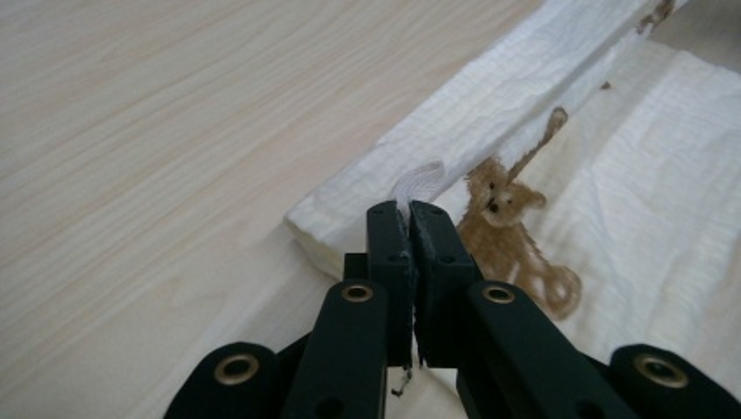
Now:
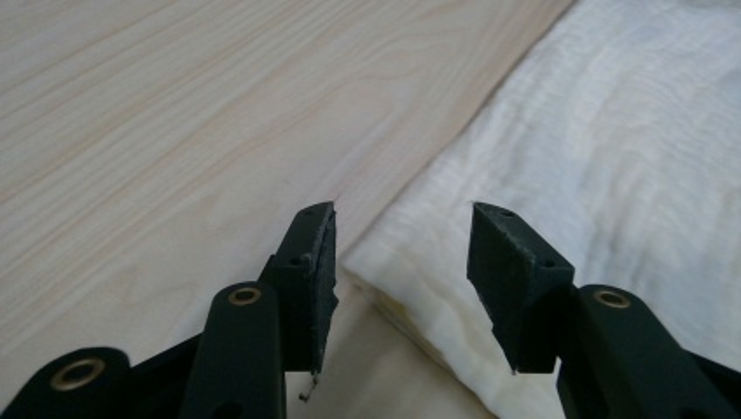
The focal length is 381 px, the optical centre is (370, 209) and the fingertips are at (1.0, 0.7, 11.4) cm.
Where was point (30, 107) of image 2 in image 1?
[101, 144]
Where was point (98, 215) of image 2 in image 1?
[150, 234]
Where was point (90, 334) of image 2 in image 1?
[138, 331]
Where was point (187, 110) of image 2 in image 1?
[226, 150]
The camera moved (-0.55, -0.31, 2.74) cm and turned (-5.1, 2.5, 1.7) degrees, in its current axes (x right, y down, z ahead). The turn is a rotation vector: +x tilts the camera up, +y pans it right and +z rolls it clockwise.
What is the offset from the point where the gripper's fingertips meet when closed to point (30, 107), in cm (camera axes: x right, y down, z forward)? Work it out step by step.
In image 1: (101, 144)
Lens distortion: small
Without the rotation = (101, 144) rotated by (5.1, -2.5, -1.7) degrees = (67, 114)
Disparity in x = 67 − 30 = 37 px
Pixels from centre = 67 − 370 = -303 px
Depth = (focal length × move right − pixels from centre × move ahead) / disparity = (381 × (-0.55) − (-303) × 2.74) / 37 = (-209.55 − (-830.22)) / 37 = 620.67 / 37 = 16.8 cm
Right of the camera ≈ -15.2 cm
Down from the camera ≈ -4.6 cm
Offset = (right, down, depth) − fingertips = (-15.2, -4.6, 16.8) − (1.0, 0.7, 11.4) = (-16.2, -5.3, 5.4) cm
Is that point where the fingertips would close? no
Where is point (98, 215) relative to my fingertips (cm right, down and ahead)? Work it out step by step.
In image 1: (150, 234)
Lens distortion: small
Without the rotation = (150, 234) rotated by (5.1, -2.5, -1.7) degrees = (128, 207)
Disparity in x = 128 − 98 = 30 px
Pixels from centre = 128 − 370 = -242 px
Depth = (focal length × move right − pixels from centre × move ahead) / disparity = (381 × (-0.55) − (-242) × 2.74) / 30 = (-209.55 − (-663.08)) / 30 = 453.53 / 30 = 15.1 cm
Right of the camera = (x − centre x) × depth / focal length = (98 − 370) × 15.1 / 381 = -10.8 cm
Down from the camera = (y − centre y) × depth / focal length = (215 − 209) × 15.1 / 381 = 0.2 cm
Offset = (right, down, depth) − fingertips = (-10.8, 0.2, 15.1) − (1.0, 0.7, 11.4) = (-11.8, -0.5, 3.7) cm
Is that point where the fingertips would close? no
